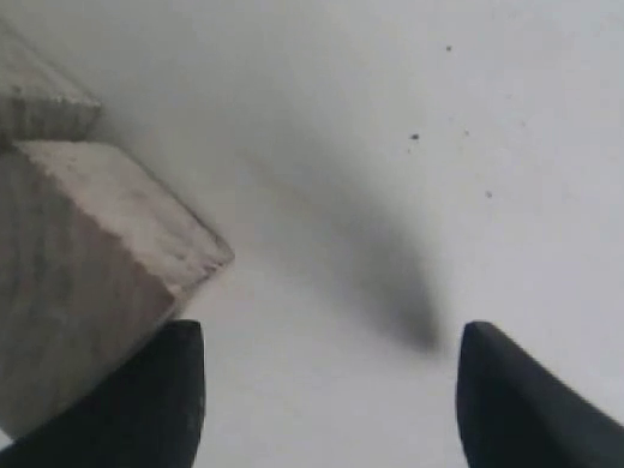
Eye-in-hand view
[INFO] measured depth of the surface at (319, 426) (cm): 14.6
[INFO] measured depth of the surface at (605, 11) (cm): 12.5
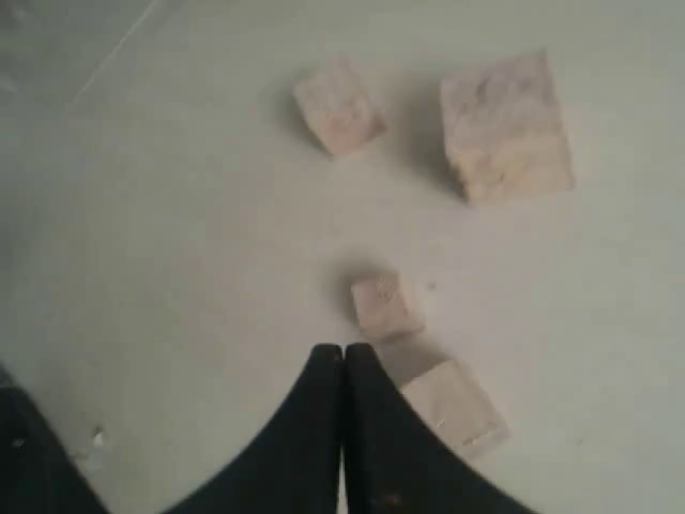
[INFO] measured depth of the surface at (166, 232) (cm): 59.5
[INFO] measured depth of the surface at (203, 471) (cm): 45.2
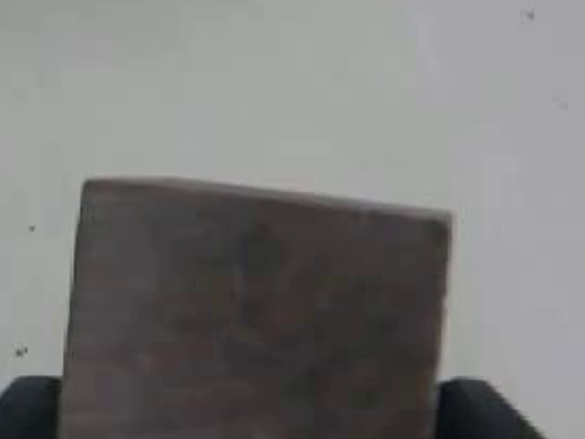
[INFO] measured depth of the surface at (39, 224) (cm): 22.4
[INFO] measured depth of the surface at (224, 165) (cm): 22.8
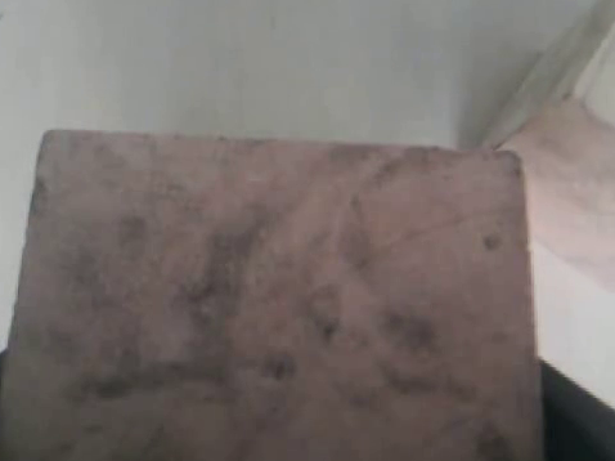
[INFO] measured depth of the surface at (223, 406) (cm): 8.3
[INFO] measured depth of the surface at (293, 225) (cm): 8.9
